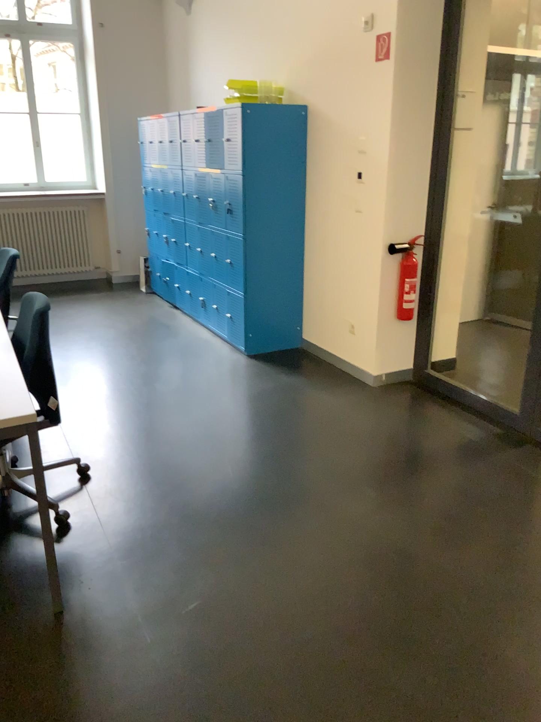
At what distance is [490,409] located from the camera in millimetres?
3424

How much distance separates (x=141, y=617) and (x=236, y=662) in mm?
372

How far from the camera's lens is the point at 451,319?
416cm

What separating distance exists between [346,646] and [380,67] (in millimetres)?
2938

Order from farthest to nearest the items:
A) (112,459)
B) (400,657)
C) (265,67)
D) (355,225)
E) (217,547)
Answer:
(265,67) → (355,225) → (112,459) → (217,547) → (400,657)

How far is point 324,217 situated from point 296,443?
1.74 m

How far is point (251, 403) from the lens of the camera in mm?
3609

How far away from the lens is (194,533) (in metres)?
2.40

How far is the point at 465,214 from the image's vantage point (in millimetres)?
3980

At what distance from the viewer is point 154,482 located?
2762 mm

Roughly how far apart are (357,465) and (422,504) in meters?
0.42

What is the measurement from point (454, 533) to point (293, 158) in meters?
2.84

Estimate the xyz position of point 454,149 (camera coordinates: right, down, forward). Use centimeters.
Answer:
(115, -127, 373)

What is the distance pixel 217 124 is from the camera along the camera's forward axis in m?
4.34

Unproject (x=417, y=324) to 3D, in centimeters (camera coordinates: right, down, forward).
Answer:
(97, -19, 396)

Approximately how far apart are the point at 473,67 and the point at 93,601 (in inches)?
140

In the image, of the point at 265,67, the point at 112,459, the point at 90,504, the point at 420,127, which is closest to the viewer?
the point at 90,504

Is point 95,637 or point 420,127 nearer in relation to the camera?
point 95,637

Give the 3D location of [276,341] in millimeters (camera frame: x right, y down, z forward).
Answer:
(52, -90, 4602)

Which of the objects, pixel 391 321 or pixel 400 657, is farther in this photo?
pixel 391 321

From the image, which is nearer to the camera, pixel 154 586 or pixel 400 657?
pixel 400 657

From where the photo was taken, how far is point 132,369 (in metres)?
4.16

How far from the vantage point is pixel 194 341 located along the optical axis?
15.7 ft
